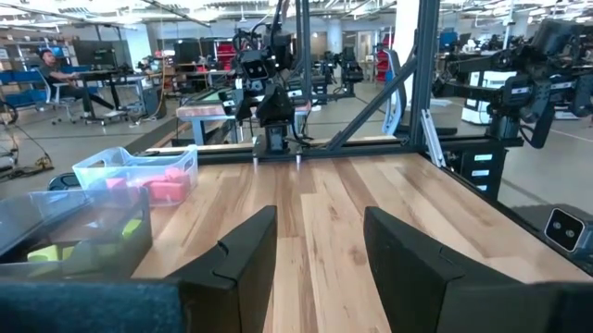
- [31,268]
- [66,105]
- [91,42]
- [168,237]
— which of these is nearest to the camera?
[31,268]

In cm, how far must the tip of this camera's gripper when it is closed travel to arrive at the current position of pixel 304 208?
42.3

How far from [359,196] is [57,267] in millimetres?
450

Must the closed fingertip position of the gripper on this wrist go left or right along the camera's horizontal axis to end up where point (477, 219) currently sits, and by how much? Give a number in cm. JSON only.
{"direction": "right", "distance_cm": 27.1}

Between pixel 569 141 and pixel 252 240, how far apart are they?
15.093 feet

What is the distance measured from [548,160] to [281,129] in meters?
3.32

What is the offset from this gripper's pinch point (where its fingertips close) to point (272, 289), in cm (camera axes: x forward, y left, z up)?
(23.7, 4.0, -12.1)

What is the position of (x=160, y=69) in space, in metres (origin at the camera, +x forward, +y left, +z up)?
(4.177, 1.930, 1.396)

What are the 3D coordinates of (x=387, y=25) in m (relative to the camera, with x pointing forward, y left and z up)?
(4.018, -1.202, 1.942)

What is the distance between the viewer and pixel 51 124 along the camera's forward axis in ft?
14.64

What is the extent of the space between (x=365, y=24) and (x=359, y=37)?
0.584 feet

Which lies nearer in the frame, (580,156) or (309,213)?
(309,213)

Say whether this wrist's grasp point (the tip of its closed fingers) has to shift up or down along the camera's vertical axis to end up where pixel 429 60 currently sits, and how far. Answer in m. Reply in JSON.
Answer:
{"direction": "up", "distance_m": 0.274}

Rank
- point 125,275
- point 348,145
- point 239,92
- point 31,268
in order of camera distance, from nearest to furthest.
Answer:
point 31,268 → point 125,275 → point 239,92 → point 348,145

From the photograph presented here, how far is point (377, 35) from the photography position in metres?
4.05

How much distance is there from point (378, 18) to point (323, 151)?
391.9cm

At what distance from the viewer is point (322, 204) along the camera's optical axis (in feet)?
1.78

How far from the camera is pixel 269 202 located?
0.56 m

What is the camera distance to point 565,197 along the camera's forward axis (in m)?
2.22

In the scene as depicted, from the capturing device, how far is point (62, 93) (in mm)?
4121

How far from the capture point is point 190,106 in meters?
1.89

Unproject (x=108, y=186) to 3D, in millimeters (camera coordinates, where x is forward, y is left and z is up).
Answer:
(540, 344, -31)

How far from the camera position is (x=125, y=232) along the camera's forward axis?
0.36 metres

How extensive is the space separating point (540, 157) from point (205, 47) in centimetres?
421.6

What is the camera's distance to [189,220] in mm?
508

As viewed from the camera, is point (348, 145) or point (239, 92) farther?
point (348, 145)

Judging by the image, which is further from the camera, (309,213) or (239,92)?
(239,92)
